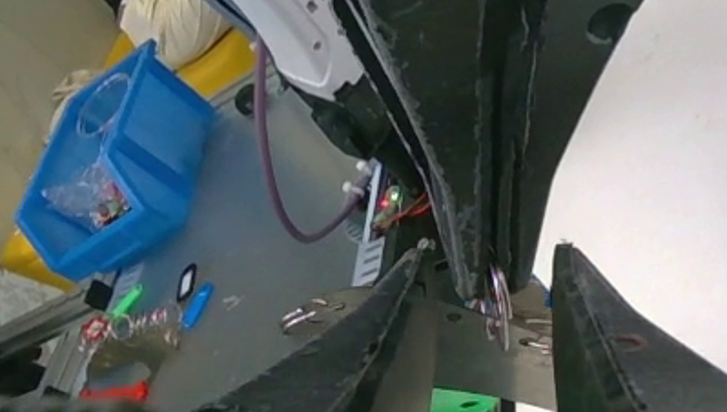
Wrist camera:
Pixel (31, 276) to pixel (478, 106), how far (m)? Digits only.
2.811
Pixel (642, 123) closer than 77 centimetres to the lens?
yes
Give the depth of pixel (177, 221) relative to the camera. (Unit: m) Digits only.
0.885
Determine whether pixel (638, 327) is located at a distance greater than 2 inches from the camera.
yes
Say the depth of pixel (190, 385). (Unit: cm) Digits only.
69.7
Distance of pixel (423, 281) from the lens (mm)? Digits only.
124
